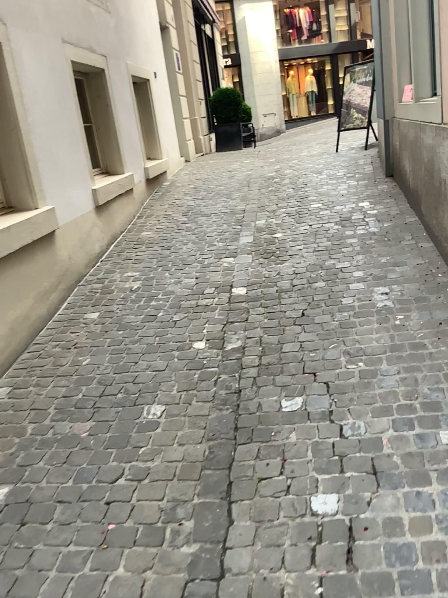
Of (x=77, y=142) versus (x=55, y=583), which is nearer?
(x=55, y=583)

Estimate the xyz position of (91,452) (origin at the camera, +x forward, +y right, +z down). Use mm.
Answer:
(2481, -560, 646)

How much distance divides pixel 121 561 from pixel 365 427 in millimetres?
1057

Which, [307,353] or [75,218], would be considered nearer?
[307,353]

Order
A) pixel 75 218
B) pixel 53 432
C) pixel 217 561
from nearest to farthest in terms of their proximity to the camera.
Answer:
pixel 217 561, pixel 53 432, pixel 75 218

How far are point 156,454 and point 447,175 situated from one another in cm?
227

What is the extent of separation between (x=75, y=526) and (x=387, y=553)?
1.07 meters

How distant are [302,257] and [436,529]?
275 cm

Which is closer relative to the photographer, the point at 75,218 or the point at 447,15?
the point at 447,15

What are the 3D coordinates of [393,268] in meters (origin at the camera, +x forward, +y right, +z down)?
(3.84, 1.12, -0.20)

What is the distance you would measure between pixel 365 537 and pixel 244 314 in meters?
1.89

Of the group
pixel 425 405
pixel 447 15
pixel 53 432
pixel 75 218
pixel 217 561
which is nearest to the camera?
pixel 217 561

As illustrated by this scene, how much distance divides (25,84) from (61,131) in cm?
63

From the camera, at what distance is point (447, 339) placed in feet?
9.35

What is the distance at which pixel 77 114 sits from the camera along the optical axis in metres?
4.93

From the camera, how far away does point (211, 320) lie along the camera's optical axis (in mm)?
3564

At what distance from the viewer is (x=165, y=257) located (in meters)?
4.82

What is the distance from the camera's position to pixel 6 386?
308cm

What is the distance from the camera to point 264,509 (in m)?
2.03

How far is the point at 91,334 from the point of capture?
358 cm

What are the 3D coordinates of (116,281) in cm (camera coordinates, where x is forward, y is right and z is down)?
(439, -81, -13)

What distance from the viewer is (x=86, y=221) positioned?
482cm

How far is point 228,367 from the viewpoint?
3009 millimetres
